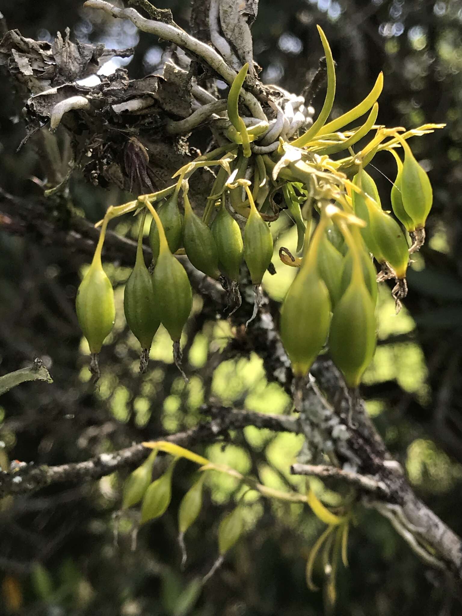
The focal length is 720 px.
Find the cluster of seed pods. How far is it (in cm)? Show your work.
Position in the image: (249, 201)
Edges: (79, 312), (429, 181)
Apparent size = √((429 - 79)² + (312 - 181)²) = 374 px
Physical size ≈ 8.0 cm
Depth = focal length · physical size / apparent size = 720 · 8.0 / 374 = 15.4 cm
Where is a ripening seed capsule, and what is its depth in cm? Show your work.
Position in the image: (141, 300)
Edges: (145, 210), (146, 353)
Apparent size = √((146 - 145)² + (353 - 210)²) = 143 px
Physical size ≈ 3.1 cm
Depth = focal length · physical size / apparent size = 720 · 3.1 / 143 = 15.6 cm
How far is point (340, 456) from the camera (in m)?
0.222
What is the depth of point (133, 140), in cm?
17.0
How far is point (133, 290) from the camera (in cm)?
15.7
